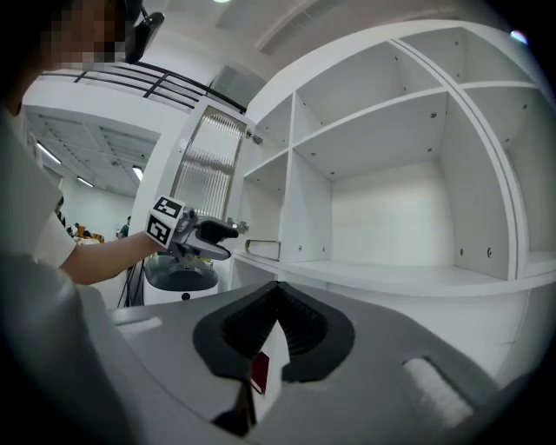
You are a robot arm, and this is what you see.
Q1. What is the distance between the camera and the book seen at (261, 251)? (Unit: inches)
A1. Approximately 13.7 inches.

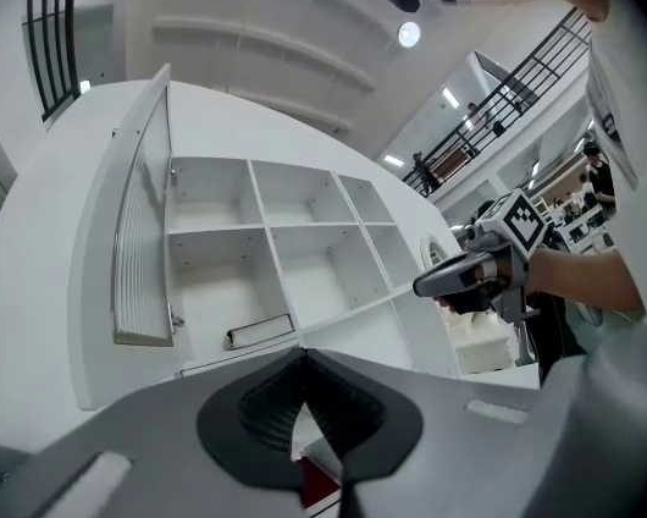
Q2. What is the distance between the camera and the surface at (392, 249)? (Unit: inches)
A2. Approximately 36.7 inches.

